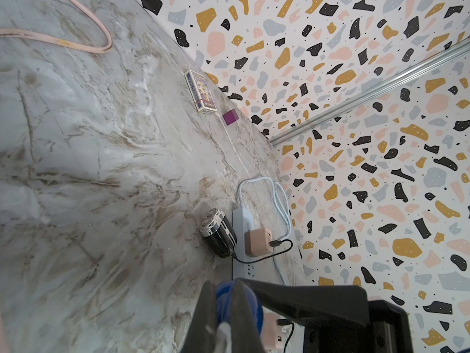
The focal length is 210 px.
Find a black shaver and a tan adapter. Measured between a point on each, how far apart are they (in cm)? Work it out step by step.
Black shaver: at (218, 231), depth ≈ 32.9 cm
Tan adapter: at (257, 238), depth ≈ 38.0 cm
Difference in the image plane ≈ 7.4 cm
Depth difference = 38.0 − 32.9 = 5.1 cm
Distance = √(difference in the image plane² + depth difference²) = √(7.4² + 5.1²) = 9.0 cm
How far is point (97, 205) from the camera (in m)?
0.22
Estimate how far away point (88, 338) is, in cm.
17.9
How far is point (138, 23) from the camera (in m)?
0.39
